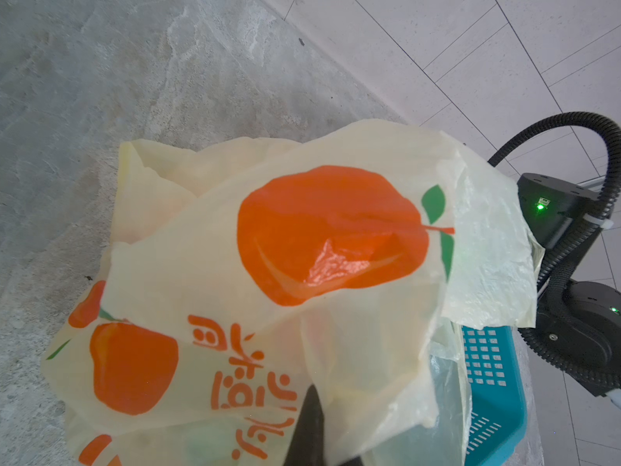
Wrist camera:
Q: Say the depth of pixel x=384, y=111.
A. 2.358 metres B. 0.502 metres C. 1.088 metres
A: B. 0.502 metres
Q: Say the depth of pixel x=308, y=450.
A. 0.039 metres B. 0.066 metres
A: B. 0.066 metres
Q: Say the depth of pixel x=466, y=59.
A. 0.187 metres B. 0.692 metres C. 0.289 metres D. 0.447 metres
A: D. 0.447 metres
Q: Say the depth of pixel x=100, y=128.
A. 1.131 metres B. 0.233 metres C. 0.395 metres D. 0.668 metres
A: B. 0.233 metres
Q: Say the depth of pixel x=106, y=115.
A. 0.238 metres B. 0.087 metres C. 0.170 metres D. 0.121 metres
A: A. 0.238 metres
